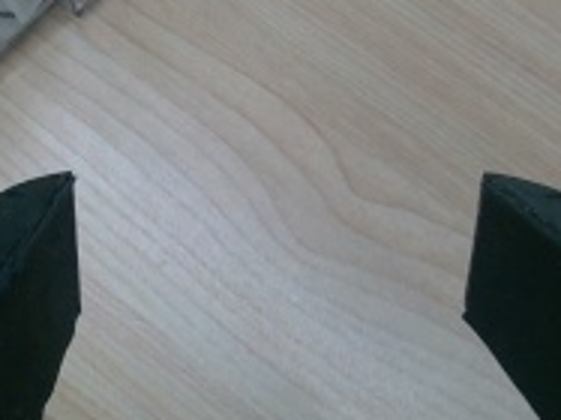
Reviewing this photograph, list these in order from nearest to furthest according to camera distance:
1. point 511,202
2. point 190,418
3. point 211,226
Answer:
point 511,202
point 190,418
point 211,226

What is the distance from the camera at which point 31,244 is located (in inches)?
3.05

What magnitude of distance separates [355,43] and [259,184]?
0.065 meters

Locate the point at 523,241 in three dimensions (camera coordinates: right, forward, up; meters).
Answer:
(0.032, 0.090, -0.004)

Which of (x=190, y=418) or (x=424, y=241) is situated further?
(x=424, y=241)

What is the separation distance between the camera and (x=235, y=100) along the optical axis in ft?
0.722

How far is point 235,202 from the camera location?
207 millimetres

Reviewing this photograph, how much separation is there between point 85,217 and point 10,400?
135 mm

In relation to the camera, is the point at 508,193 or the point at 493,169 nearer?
the point at 508,193

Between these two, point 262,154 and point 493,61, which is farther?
point 493,61

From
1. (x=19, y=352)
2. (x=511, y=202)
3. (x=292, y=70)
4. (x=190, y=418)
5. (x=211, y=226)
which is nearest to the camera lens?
(x=19, y=352)

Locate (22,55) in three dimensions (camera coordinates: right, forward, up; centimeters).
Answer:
(-9.1, 22.0, 5.5)

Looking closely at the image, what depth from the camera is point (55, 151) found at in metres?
0.208

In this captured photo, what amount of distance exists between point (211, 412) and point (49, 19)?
147 mm

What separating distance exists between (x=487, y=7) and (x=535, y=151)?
0.059 m

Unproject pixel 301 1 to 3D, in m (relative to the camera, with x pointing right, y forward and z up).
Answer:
(0.007, 0.238, 0.077)

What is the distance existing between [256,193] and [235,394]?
0.062m

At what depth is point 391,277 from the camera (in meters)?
0.202

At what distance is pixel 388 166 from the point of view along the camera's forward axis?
21.6 cm

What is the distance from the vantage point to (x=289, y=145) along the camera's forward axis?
0.708 feet

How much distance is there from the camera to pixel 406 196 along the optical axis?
21.2cm

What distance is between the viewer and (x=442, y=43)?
0.773 feet

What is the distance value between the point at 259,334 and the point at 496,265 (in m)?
0.106
